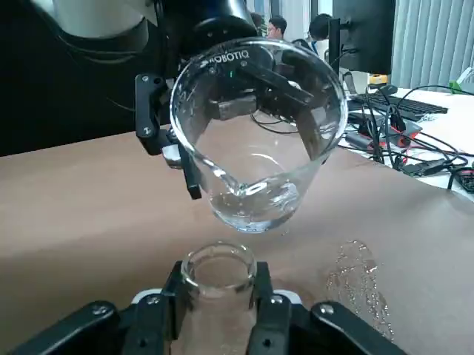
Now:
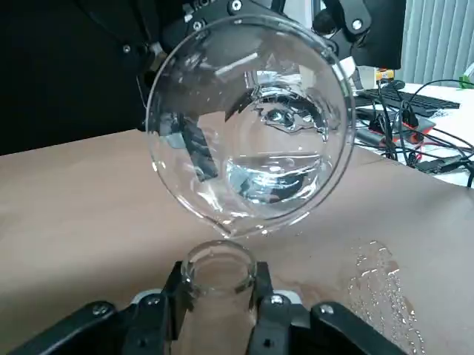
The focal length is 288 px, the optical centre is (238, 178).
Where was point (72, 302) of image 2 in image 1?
[63, 298]
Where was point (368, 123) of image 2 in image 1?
[358, 126]
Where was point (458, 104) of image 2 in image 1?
[446, 109]
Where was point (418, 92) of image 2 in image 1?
[407, 97]
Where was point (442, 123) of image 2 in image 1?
[428, 127]
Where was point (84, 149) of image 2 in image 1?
[81, 151]
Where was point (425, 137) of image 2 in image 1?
[412, 141]
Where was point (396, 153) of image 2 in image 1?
[383, 156]
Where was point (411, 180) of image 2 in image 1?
[395, 183]
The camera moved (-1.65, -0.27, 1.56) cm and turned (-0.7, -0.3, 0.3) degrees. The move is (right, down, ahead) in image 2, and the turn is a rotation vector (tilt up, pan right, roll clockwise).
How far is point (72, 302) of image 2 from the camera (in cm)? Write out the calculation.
Match in image 1: (63, 298)
Lens distortion: small
With the camera's turn undone = (63, 298) rotated by (0.7, 0.3, -0.3) degrees = (67, 294)
Shift in y = 294 - 302 = -8 px, too small to triangulate
Depth ~ 35.5 cm
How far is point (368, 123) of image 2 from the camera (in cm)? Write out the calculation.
Match in image 1: (358, 126)
Lens distortion: small
With the camera's turn undone = (358, 126) rotated by (0.7, 0.3, -0.3) degrees = (360, 122)
Shift in x = 360 - 368 = -8 px, too small to triangulate
Depth ~ 76.8 cm
